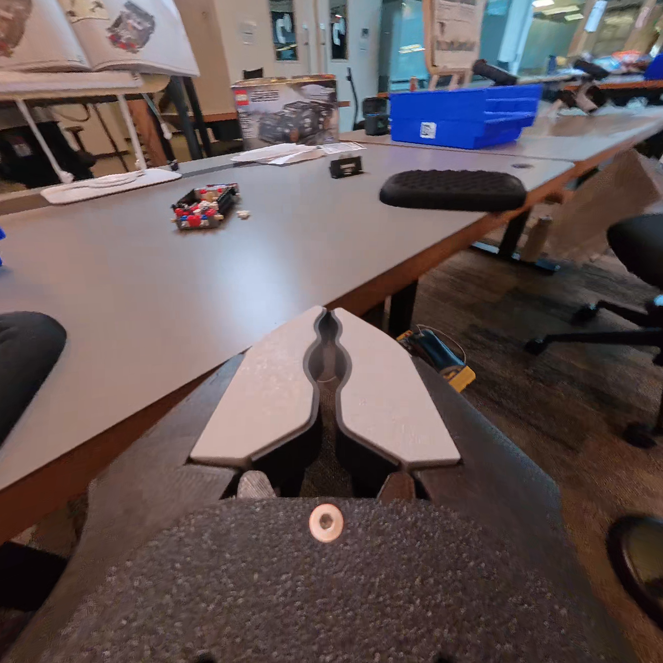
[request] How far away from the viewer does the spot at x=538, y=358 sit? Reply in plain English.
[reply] I'd say 1.085 meters.
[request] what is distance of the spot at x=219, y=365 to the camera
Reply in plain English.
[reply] That's 0.173 meters.
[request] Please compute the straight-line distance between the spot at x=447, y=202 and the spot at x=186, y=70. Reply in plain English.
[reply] Around 0.550 meters.
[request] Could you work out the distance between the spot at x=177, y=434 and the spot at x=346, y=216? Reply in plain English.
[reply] Close to 0.335 meters.
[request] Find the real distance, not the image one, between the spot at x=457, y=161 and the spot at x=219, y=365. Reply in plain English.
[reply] 0.607 meters or so.
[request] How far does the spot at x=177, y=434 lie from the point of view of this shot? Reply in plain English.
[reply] Roughly 0.068 meters.
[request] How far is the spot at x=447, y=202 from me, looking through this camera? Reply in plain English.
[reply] 0.346 meters from the camera.
